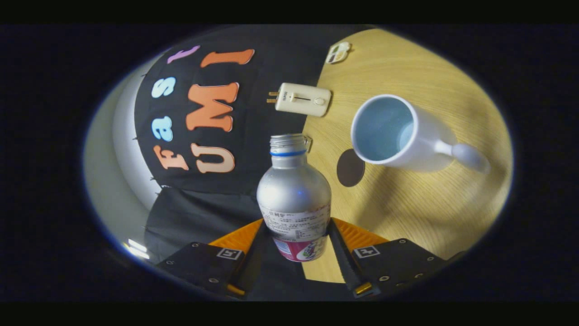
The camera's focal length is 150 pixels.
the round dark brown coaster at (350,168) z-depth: 0.31 m
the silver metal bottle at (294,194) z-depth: 0.10 m
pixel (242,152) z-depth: 0.98 m
